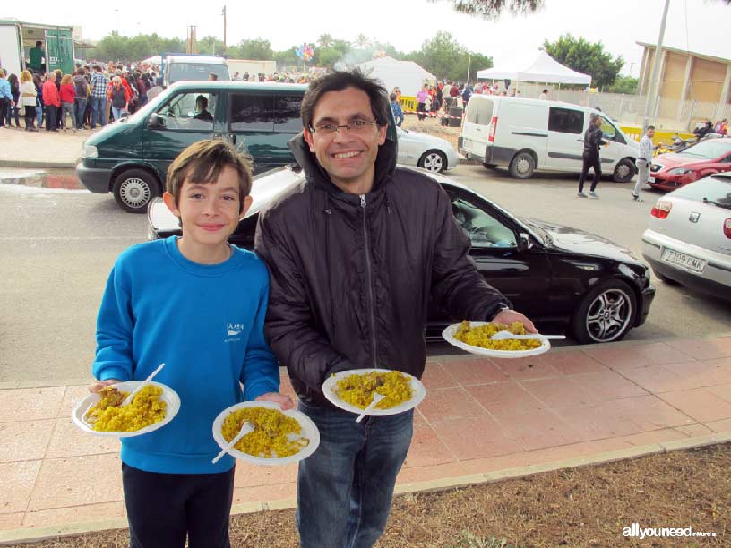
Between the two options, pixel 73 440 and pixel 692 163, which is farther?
pixel 692 163

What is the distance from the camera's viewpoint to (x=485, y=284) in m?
2.62

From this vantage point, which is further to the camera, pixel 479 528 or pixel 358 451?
pixel 479 528

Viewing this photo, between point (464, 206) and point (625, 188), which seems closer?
point (464, 206)

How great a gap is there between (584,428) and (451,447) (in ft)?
3.50

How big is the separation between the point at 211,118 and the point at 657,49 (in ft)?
72.1

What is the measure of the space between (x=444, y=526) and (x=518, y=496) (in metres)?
0.53

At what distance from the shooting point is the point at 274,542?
2.93 meters

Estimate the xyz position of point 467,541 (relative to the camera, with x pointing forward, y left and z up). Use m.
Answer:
(3.03, -0.51, -1.35)

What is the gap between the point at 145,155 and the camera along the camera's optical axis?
9.88 metres

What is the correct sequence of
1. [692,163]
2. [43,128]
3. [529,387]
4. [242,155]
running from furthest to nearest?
1. [43,128]
2. [692,163]
3. [529,387]
4. [242,155]

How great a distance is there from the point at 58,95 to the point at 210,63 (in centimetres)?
497

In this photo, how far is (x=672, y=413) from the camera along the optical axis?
460 cm

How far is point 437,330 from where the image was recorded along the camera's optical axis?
5445 mm

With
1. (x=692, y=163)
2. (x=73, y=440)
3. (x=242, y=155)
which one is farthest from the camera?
(x=692, y=163)

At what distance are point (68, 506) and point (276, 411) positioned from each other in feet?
5.68

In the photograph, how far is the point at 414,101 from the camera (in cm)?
3438

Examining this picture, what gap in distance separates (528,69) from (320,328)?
86.8 feet

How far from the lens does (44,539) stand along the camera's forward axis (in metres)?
2.83

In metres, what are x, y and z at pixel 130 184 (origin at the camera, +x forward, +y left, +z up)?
(10.07, 3.96, 1.50)

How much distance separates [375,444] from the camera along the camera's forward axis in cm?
245

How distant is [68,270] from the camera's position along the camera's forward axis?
718 cm

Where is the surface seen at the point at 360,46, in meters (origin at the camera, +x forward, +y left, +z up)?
(20.03, 0.17, 7.64)
